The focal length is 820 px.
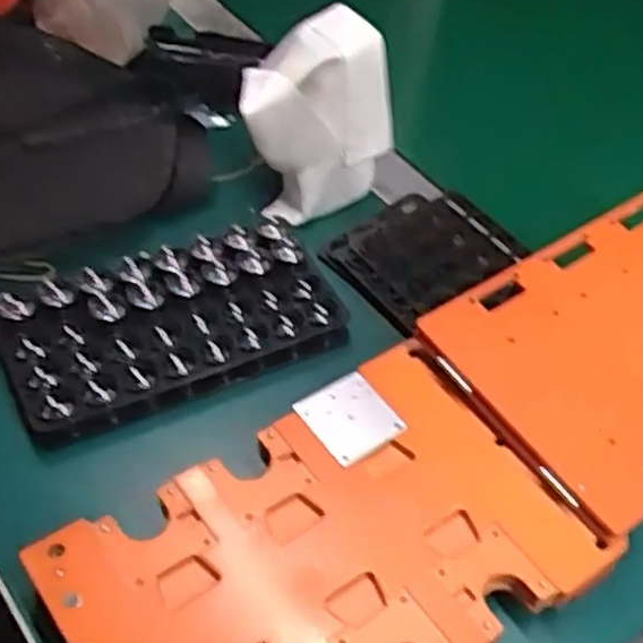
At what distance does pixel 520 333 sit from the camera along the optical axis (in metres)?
0.46

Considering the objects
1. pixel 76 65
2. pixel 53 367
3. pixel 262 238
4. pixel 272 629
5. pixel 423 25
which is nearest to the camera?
pixel 272 629

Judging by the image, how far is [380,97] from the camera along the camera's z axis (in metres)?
0.58

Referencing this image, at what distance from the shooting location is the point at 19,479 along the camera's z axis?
462 mm

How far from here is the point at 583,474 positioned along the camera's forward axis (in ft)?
1.36

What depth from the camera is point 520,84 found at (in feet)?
3.46

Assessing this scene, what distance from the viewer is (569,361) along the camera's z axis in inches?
17.97

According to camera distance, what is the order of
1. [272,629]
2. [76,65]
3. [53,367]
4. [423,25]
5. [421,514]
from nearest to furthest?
[272,629], [421,514], [53,367], [76,65], [423,25]

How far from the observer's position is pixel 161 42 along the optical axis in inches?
26.91

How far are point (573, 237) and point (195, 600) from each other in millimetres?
310

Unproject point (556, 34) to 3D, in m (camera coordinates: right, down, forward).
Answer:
(0.285, -0.345, 1.013)

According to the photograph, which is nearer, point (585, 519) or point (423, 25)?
point (585, 519)

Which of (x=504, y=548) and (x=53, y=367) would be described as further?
(x=53, y=367)

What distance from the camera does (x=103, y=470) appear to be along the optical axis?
0.47 metres

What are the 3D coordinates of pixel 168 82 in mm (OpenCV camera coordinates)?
(-119, -186, 678)

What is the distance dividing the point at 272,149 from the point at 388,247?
0.330 ft

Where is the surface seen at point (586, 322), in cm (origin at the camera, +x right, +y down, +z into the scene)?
(15.5, 0.0, 47.3)

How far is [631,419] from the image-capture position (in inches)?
17.04

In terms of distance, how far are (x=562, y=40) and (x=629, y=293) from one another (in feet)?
2.06

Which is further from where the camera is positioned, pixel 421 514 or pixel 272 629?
pixel 421 514

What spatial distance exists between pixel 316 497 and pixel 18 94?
1.343 feet

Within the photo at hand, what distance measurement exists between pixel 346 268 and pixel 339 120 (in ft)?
0.32

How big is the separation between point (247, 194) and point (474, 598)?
1.174ft
